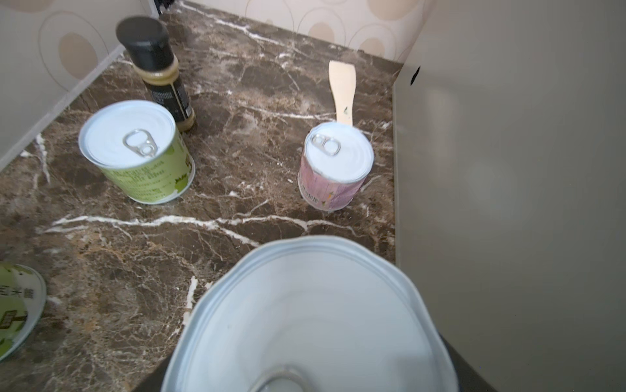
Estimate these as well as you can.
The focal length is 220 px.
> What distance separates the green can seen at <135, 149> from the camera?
Roughly 19.3 cm from the viewpoint.
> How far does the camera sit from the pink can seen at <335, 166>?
Maybe 22.3 cm.
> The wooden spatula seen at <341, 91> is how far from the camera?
Roughly 36.9 cm from the viewpoint.
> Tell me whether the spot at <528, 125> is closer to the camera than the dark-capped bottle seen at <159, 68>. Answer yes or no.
Yes.
